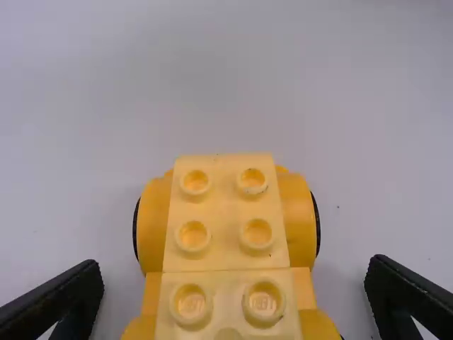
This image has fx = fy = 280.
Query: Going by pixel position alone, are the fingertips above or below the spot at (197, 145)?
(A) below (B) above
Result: A
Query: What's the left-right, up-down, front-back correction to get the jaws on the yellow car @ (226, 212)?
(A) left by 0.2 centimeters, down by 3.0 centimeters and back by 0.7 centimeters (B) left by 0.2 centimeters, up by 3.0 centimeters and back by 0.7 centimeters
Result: B
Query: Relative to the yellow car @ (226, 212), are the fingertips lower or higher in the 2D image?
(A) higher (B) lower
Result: B
